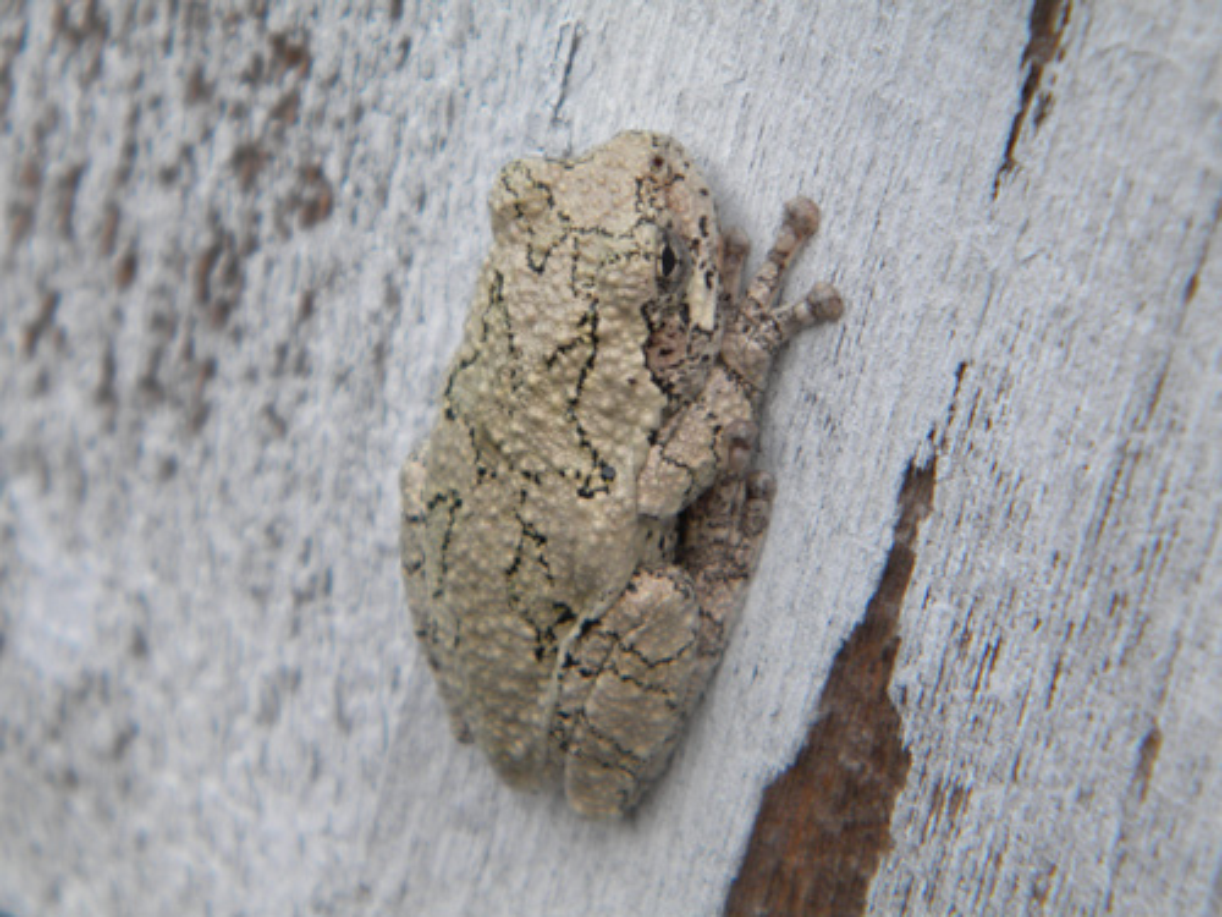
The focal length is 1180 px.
(1) Please report the distance between the lens and the gray tree frog seen at [597, 465].
Options: 146 millimetres | 287 millimetres | 74 millimetres
Solution: 74 millimetres
(2) Judging from the image, how far is pixel [780, 553] from the gray tree frog seen at [597, 465] (millimetres)?
Solution: 13 millimetres.
(3) How far away from the viewer does pixel [626, 651] sit?
Options: 226 millimetres | 74 millimetres | 129 millimetres | 397 millimetres
Solution: 74 millimetres
(4) How far from the camera would you say pixel [597, 79] is?
Options: 111 millimetres | 77 millimetres
Solution: 77 millimetres
(5) Estimate how far from the lens pixel [475, 575] is.
Options: 74 millimetres | 36 millimetres | 17 millimetres
Solution: 74 millimetres
(6) How far does the camera sit from pixel [780, 553]?
Options: 23 millimetres | 72 millimetres | 49 millimetres | 33 millimetres
Solution: 72 millimetres
